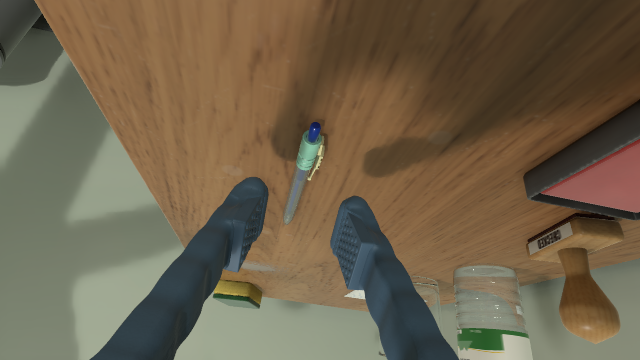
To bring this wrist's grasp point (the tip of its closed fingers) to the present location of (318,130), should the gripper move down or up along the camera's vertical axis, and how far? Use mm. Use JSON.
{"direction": "up", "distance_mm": 43}

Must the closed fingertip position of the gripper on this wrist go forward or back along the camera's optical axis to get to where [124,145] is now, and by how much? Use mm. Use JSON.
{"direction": "forward", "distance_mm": 36}

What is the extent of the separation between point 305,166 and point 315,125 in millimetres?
33

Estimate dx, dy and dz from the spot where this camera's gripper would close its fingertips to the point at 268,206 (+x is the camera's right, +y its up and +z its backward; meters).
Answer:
(-0.032, -0.003, -0.098)

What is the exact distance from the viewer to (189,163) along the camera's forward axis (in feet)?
0.732

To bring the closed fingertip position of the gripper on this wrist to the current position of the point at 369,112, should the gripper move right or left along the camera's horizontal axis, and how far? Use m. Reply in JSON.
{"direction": "right", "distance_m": 0.034}

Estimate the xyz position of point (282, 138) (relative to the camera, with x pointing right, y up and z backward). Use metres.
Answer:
(-0.021, 0.023, -0.186)

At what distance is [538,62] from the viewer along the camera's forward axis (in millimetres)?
124

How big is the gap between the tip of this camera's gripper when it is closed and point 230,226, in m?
0.050

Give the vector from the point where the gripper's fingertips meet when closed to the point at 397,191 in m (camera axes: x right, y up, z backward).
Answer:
(0.063, 0.011, -0.051)

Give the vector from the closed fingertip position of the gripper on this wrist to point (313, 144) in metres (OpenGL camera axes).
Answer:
(0.007, 0.037, 0.003)

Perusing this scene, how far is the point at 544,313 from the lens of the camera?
39.2 centimetres

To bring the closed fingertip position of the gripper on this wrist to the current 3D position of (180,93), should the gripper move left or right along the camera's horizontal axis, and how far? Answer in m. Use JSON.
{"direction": "left", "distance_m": 0.057}

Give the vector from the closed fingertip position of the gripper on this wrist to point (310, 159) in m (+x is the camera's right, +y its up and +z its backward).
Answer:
(0.005, 0.030, -0.009)

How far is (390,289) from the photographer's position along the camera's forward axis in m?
0.120

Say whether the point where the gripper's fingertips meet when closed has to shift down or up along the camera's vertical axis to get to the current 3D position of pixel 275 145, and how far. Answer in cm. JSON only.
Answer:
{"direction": "up", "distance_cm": 3.9}

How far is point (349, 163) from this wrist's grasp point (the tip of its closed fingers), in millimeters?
48

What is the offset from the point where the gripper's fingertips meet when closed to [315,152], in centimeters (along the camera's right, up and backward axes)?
(0.8, 3.4, -0.4)
